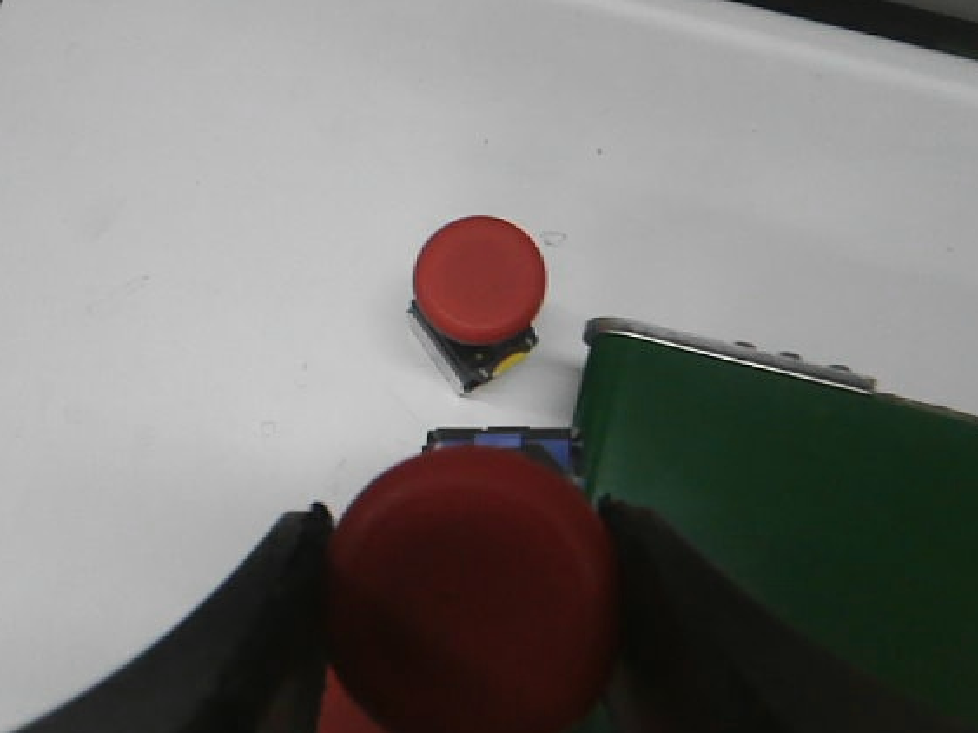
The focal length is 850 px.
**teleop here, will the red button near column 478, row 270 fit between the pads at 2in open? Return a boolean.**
True

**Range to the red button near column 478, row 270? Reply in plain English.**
Around 9.5in.

